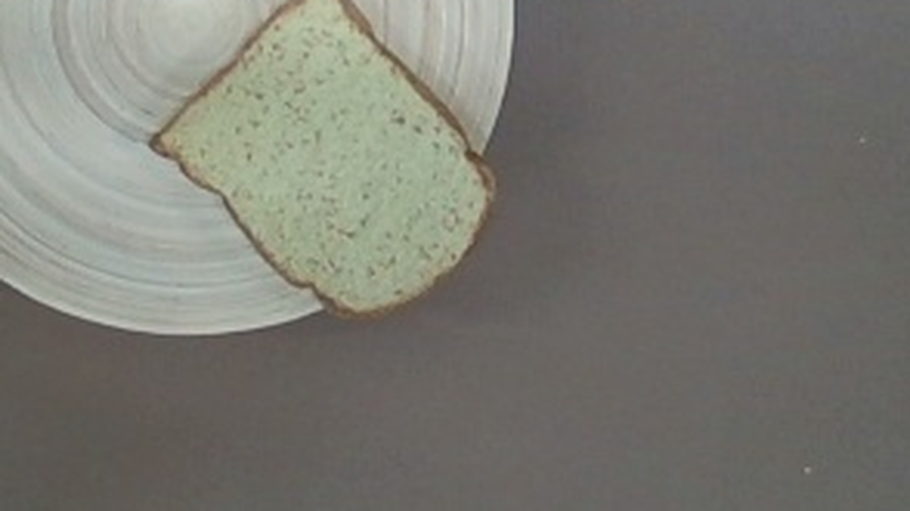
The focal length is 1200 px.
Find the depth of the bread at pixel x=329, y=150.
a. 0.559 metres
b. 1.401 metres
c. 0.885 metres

a

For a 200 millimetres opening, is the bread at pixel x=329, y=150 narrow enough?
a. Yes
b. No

a

